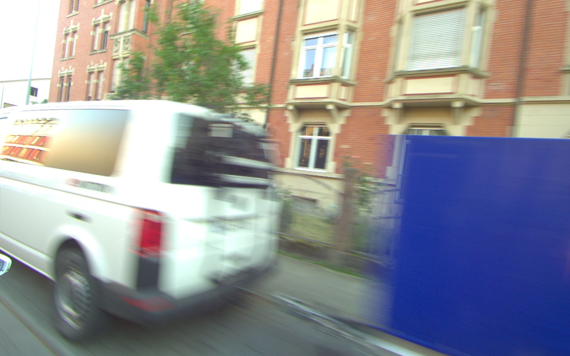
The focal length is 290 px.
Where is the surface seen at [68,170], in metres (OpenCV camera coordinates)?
(-1.94, -0.13, 2.61)

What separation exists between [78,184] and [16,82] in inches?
1961

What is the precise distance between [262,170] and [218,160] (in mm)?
611

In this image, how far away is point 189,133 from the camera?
7.65 ft

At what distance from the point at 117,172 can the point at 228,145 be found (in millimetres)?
858

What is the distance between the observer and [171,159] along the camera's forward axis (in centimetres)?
216

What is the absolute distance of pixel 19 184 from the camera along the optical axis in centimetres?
297

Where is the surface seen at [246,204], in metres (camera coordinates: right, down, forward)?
(-0.38, 0.17, 2.80)

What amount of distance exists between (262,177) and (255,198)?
28 cm

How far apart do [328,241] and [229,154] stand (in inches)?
185

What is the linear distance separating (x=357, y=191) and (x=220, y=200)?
330cm

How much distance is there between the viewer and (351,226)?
507cm

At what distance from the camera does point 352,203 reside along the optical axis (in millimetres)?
5097

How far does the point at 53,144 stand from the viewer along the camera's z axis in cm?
287

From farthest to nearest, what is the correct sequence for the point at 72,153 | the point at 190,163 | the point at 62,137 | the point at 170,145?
the point at 62,137
the point at 72,153
the point at 190,163
the point at 170,145

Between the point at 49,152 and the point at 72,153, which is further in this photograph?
the point at 49,152

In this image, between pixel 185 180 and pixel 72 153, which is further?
pixel 72 153

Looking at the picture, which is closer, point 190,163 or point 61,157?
point 190,163

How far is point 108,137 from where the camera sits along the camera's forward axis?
2.29 metres

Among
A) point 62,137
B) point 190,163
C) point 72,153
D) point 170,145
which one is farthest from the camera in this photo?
point 62,137

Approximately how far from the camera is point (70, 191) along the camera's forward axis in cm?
247

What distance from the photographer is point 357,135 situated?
11306mm

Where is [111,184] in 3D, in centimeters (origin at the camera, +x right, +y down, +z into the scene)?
(-132, -1, 221)
